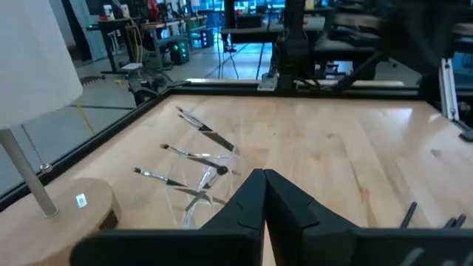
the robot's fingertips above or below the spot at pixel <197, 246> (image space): Above.
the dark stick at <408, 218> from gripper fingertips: 0.284 meters.
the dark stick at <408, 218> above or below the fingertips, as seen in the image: Below.
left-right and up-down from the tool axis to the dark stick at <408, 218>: Right by 0.200 meters, down by 0.141 meters.
